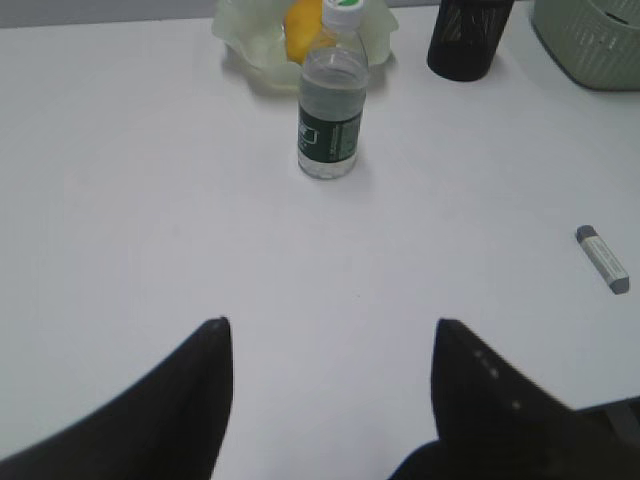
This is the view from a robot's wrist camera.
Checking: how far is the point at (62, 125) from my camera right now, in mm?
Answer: Approximately 504 millimetres.
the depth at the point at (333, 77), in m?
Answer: Approximately 0.395 metres.
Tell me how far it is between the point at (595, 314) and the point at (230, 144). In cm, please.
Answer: Approximately 36.4 centimetres.
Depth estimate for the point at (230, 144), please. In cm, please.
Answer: Approximately 50.1 centimetres.
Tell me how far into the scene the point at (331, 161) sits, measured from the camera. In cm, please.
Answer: Approximately 45.8 centimetres.
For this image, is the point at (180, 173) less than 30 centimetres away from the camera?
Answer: No.
